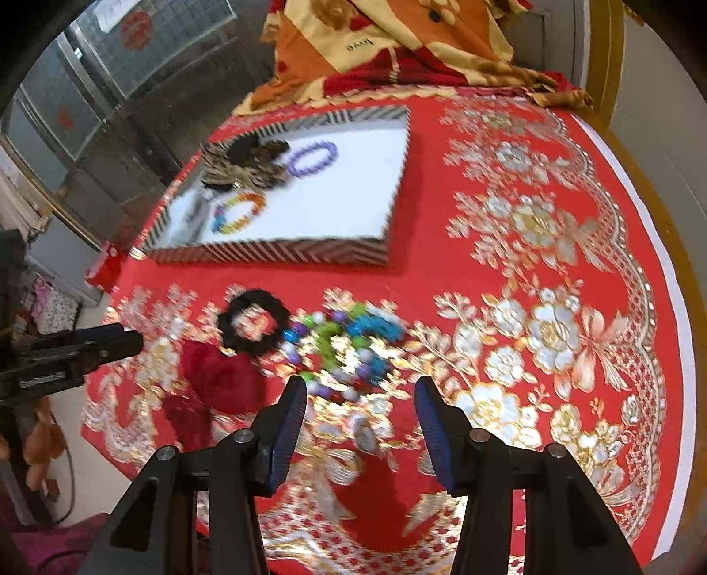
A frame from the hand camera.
Is the spot at (532, 469) more remote from the camera than the spot at (157, 343)? Write 1 for yes and 0 for no.
0
Is the spot at (324, 231) more remote from the camera than the spot at (243, 461)? Write 1 for yes and 0 for no.
1
Is the spot at (392, 364) more remote from the camera than the spot at (330, 177)? Write 1 for yes and 0 for no.
0
